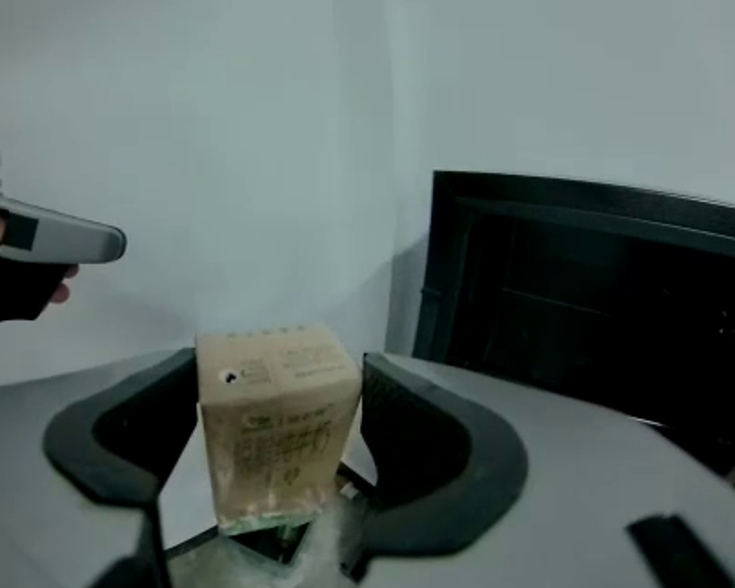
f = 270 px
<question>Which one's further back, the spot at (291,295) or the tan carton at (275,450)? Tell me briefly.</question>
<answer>The spot at (291,295) is deeper.</answer>
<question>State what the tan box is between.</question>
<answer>The two dark gripper fingers</answer>
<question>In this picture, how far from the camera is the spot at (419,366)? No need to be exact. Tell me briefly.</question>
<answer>Looks like 90 millimetres.</answer>
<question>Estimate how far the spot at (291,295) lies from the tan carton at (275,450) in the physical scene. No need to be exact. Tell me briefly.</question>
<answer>Straight line: 547 millimetres.</answer>
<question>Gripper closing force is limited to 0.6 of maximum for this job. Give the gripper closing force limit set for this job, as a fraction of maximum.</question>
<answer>0.6 of maximum</answer>
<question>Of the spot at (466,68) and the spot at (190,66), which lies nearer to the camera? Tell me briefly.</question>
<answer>It's the spot at (190,66).</answer>
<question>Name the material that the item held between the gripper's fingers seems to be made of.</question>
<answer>Cardboard or paperboard</answer>
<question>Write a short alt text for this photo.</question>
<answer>A gripper with dark fingers holds a small tan box above a pale surface, near an open black container.</answer>
